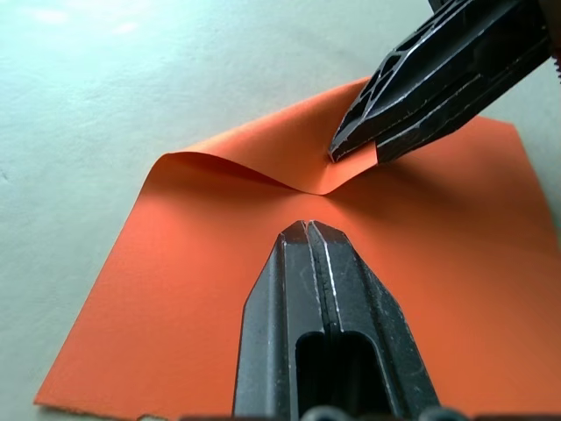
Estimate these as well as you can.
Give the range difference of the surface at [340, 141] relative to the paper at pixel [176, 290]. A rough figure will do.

3 centimetres behind.

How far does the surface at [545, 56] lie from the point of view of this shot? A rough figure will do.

Depth: 10 centimetres.

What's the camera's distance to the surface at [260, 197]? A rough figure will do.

Its depth is about 11 centimetres.

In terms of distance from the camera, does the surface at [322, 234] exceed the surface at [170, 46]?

no

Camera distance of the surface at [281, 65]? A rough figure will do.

About 16 centimetres.

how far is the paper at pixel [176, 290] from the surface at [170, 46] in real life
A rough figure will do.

approx 12 centimetres

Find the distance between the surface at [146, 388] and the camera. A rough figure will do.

Maybe 8 centimetres.

